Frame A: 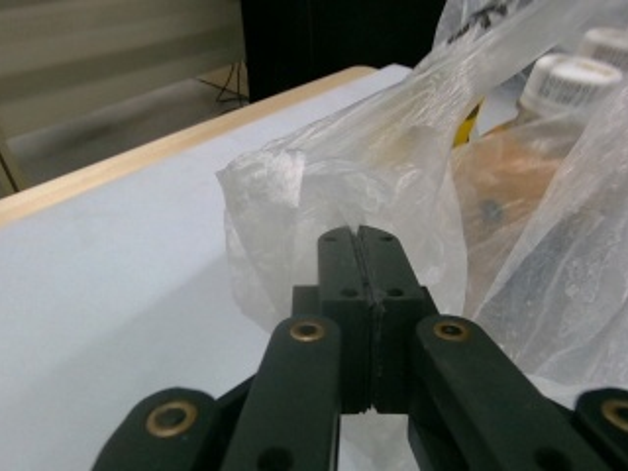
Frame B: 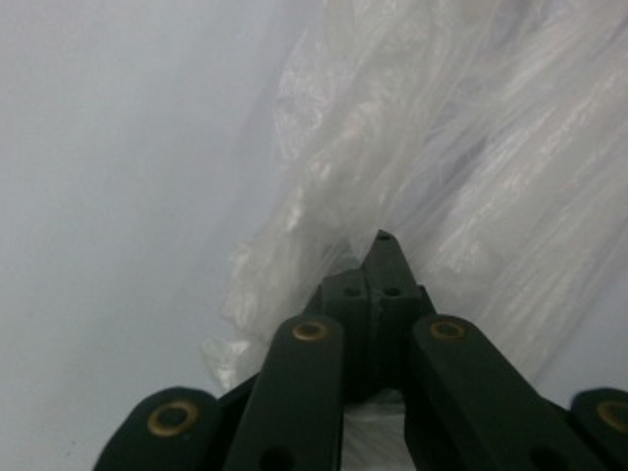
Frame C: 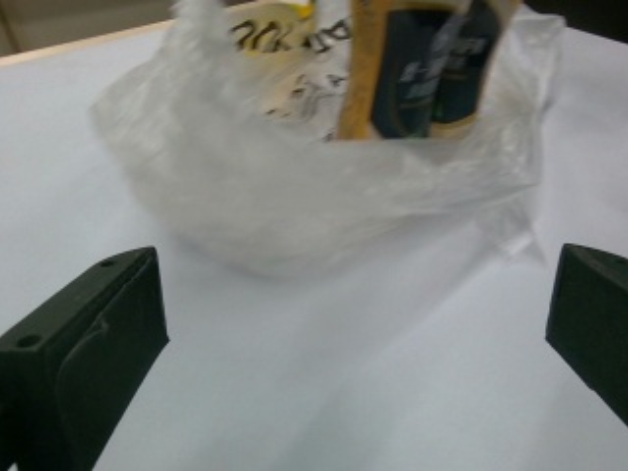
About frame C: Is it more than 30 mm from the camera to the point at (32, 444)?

Yes

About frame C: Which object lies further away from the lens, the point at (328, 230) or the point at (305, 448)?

point at (328, 230)

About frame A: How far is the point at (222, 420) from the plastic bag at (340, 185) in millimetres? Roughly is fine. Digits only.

96

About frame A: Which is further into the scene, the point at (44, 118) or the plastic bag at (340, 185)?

point at (44, 118)

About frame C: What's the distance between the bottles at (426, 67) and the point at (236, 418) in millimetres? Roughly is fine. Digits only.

192

